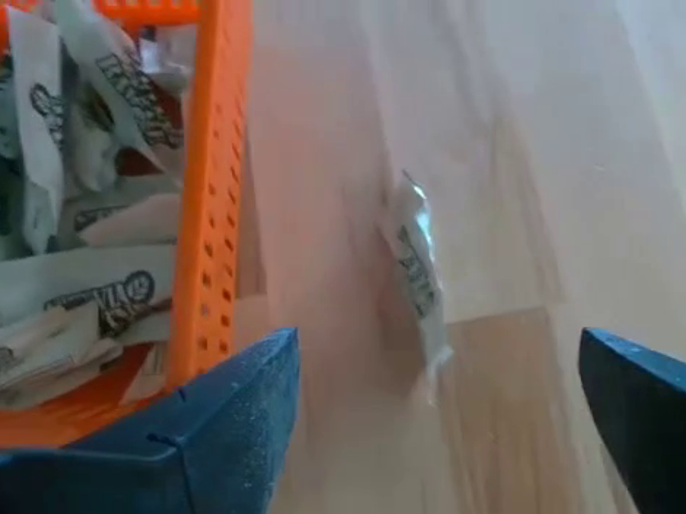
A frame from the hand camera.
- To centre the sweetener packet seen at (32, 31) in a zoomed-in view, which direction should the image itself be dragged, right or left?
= right
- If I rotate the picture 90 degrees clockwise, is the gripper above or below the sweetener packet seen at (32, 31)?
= below
